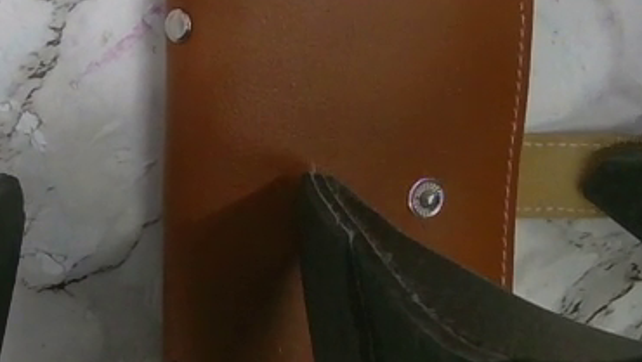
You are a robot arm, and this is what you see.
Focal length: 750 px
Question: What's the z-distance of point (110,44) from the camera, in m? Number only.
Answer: 0.147

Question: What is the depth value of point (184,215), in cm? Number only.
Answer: 15.5

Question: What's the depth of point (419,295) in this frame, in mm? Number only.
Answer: 90

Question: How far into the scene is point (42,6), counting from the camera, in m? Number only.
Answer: 0.140

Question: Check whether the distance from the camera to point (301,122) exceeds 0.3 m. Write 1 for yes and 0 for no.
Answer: 0

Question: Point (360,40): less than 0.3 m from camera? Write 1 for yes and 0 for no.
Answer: 1

